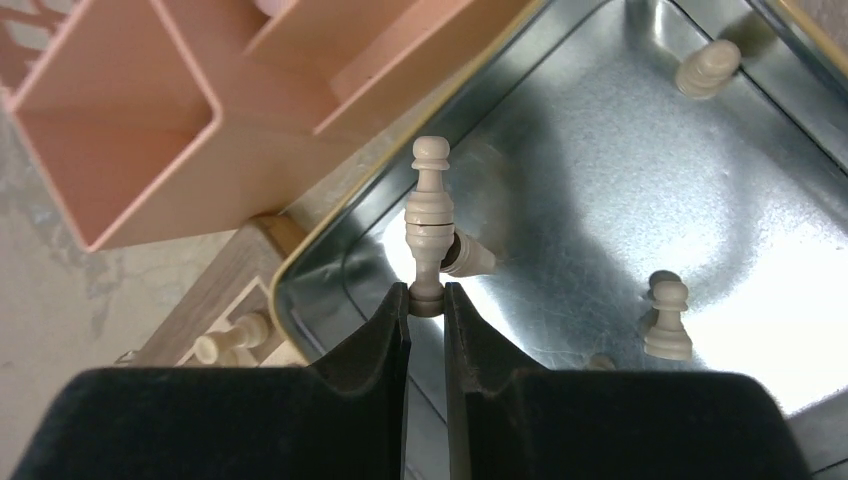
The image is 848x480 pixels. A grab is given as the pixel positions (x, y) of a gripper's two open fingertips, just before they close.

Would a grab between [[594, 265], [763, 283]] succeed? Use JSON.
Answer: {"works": false, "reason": "slips"}

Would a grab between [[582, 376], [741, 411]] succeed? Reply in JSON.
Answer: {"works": false, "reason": "misses"}

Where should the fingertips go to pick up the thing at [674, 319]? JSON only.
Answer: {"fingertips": [[618, 308], [723, 325]]}

